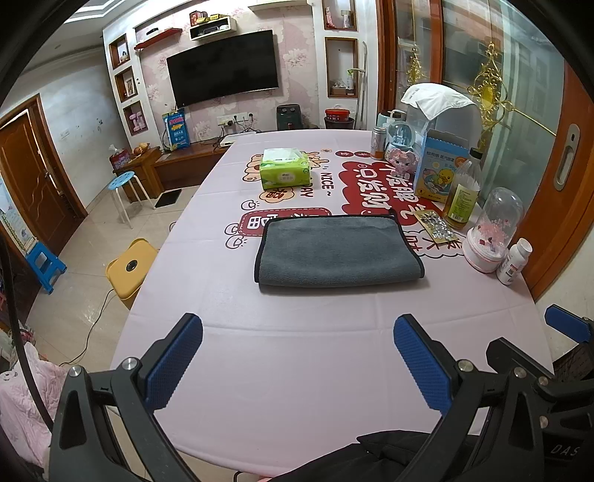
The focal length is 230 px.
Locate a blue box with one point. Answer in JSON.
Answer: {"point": [441, 167]}
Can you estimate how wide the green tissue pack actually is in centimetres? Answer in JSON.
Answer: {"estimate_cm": 13.3}
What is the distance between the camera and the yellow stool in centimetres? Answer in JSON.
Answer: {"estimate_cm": 87.1}
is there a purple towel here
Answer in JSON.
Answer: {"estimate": false}
